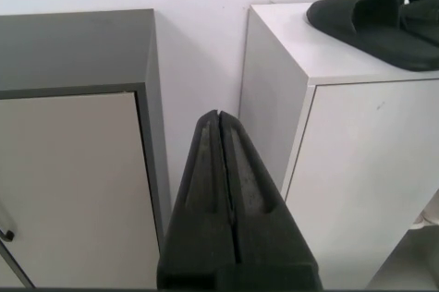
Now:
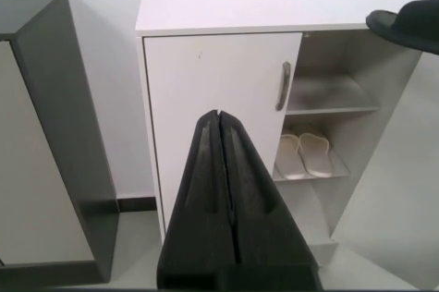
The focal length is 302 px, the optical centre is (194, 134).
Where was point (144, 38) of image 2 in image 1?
[318, 86]
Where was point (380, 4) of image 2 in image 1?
out of view
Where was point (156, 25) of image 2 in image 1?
[330, 68]
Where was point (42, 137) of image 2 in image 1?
[148, 202]
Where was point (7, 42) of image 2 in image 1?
[132, 94]
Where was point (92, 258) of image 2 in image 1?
out of view
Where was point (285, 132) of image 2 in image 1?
hidden
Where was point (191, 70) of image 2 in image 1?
[361, 124]
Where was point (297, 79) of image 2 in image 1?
hidden
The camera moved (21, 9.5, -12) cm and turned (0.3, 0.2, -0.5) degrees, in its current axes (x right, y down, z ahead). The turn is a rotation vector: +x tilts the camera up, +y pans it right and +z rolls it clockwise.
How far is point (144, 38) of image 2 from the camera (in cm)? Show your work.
In image 1: (318, 86)
Lens distortion: small
With the camera's turn undone = (318, 86) rotated by (-0.3, -0.2, 0.5) degrees = (317, 89)
Disparity in x = 317 − 144 = 173 px
Pixels from centre = 317 − 194 = 123 px
Depth = (focal length × move right − pixels from centre × move ahead) / disparity = (302 × 21 − 123 × (-12)) / 173 = (6342 − (-1476)) / 173 = 7818 / 173 = 45.2 cm
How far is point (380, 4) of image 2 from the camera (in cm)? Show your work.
In image 1: out of view, so can't triangulate
Depth ≈ 54.8 cm
